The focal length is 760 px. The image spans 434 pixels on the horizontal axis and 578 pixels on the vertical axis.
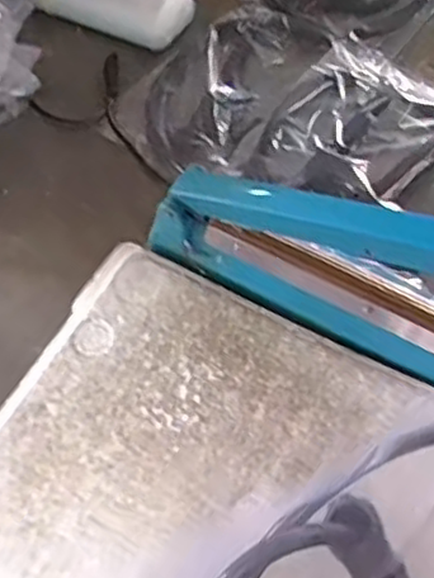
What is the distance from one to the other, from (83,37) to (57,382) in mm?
439

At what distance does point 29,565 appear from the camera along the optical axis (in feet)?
1.783

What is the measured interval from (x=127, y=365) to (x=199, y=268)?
102 mm

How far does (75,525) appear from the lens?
0.555 metres

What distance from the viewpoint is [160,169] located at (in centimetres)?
76.2

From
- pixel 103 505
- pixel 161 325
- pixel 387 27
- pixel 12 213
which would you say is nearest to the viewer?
pixel 103 505

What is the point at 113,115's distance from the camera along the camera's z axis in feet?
2.643

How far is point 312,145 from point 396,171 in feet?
0.285

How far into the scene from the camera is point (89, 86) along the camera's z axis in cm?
81.9

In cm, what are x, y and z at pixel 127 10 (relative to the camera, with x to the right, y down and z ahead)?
(-10.0, -31.1, 83.5)

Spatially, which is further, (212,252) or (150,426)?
(212,252)

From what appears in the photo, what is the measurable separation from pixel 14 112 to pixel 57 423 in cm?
37.1

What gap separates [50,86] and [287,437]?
472mm

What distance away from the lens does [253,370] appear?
0.601 meters

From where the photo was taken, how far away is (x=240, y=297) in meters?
0.633

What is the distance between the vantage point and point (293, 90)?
0.765m

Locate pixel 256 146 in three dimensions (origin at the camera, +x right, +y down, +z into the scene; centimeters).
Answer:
(3.9, -14.0, 73.1)

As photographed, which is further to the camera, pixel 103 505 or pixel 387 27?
pixel 387 27

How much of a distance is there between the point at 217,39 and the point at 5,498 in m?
0.518

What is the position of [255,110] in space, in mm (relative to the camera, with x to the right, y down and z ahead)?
(40, -188, 783)

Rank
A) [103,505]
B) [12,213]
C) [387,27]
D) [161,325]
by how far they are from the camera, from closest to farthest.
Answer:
[103,505]
[161,325]
[12,213]
[387,27]

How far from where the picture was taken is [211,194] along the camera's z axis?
60.6 centimetres

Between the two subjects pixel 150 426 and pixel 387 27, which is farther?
pixel 387 27
